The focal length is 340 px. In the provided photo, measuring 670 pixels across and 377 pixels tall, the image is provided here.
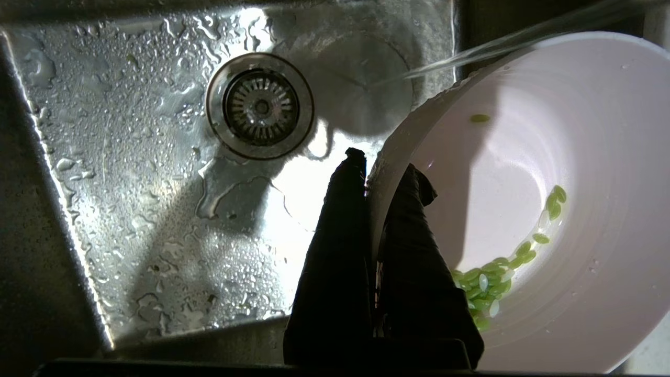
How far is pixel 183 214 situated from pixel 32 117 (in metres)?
0.17

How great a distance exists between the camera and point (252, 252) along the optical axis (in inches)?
16.70

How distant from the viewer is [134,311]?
42.1 cm

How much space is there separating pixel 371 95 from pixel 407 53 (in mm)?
60

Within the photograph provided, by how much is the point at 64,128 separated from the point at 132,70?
0.311ft

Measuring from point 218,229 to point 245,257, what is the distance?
0.05 metres

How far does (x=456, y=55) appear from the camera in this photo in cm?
37.8

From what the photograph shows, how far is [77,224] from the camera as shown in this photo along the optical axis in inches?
15.00

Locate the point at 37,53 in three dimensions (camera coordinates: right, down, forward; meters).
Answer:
(-0.295, -0.137, 0.333)

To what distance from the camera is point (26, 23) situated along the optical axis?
31.6 cm

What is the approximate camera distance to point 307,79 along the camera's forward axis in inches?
15.00

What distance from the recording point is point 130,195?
1.262 ft

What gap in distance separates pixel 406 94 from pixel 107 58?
32.3 centimetres

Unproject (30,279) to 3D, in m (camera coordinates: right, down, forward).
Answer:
(-0.315, 0.090, 0.346)

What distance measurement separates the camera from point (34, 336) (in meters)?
0.35

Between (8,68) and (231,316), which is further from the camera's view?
(231,316)

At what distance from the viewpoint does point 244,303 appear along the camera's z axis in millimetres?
439

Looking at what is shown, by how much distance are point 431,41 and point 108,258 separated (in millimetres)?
451

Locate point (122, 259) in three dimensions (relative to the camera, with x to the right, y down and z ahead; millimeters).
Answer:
(-256, 80, 402)
